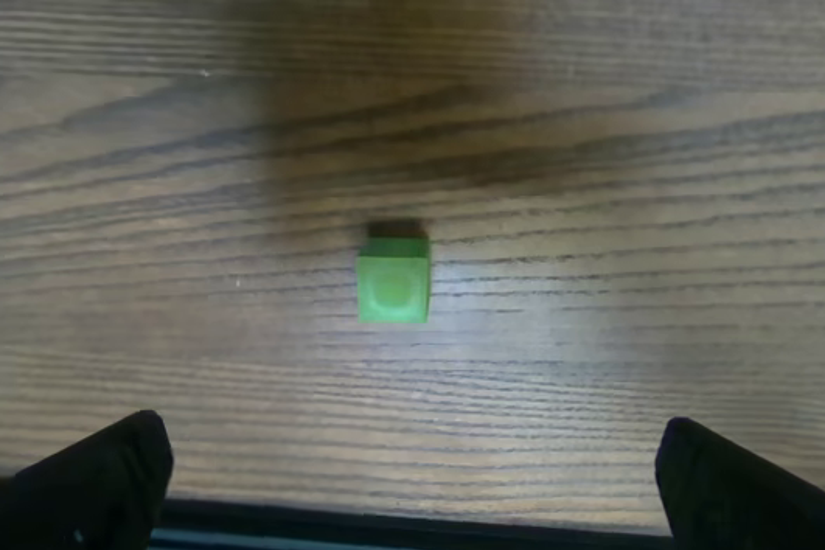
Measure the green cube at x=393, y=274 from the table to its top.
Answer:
about 27 mm
